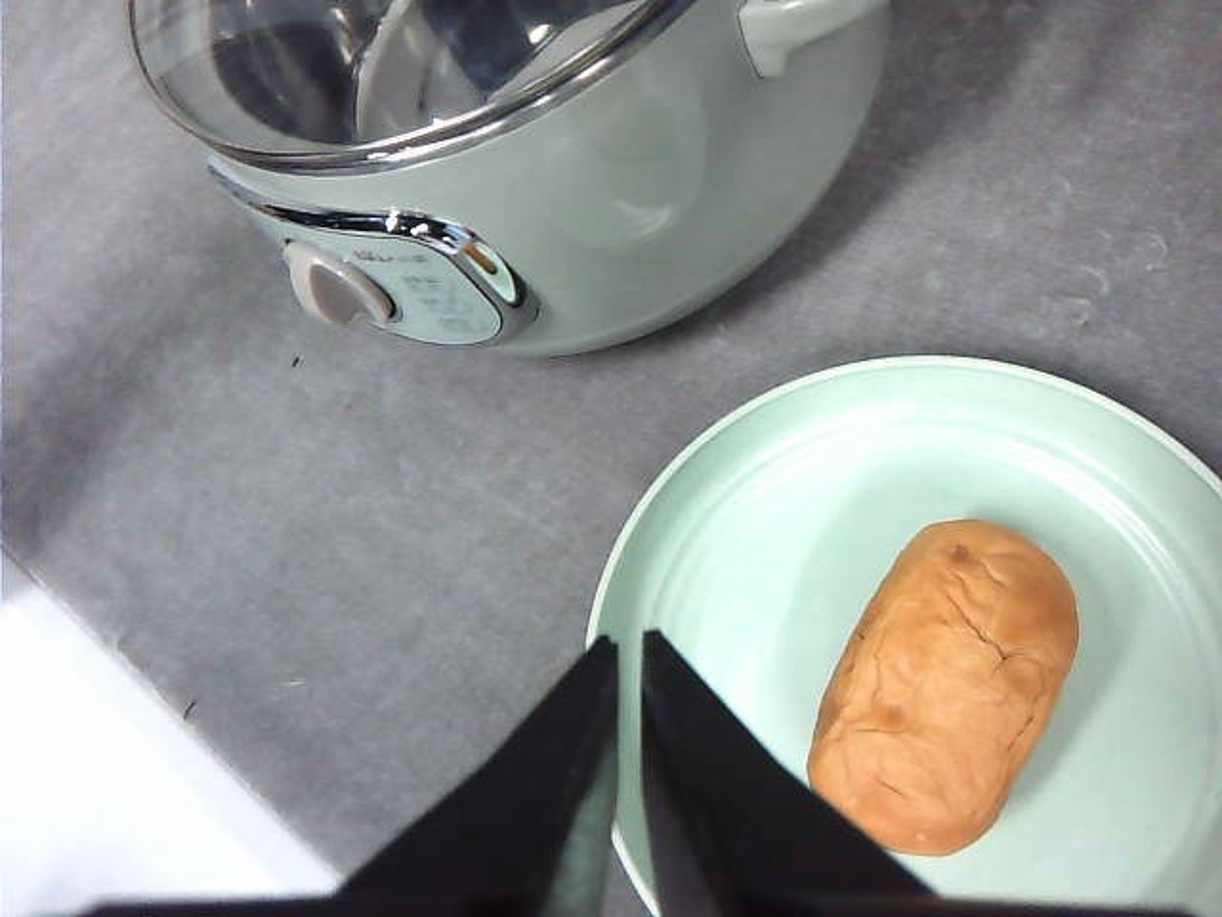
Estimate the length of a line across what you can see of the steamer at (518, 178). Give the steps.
Real span ≈ 20.4 cm
Endpoints: (220, 178), (833, 178)
Apparent span = 833 - 220 = 613 px
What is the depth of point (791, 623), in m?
0.29
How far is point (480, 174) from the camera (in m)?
0.24
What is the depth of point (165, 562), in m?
0.39
